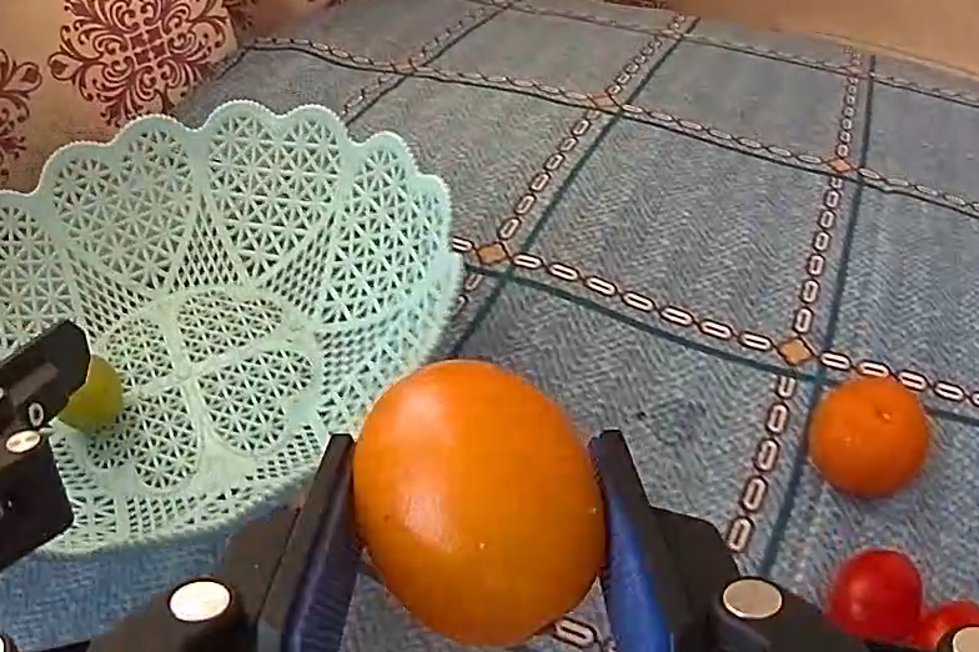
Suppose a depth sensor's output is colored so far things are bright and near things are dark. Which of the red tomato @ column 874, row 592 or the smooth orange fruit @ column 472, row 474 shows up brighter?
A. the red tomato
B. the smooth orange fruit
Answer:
A. the red tomato
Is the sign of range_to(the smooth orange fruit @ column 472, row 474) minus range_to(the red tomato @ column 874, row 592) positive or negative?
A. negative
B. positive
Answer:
A. negative
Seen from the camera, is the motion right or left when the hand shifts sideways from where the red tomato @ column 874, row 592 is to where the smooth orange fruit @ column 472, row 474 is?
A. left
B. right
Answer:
A. left
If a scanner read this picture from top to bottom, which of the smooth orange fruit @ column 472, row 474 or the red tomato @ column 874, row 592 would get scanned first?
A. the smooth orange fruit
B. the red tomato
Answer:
A. the smooth orange fruit
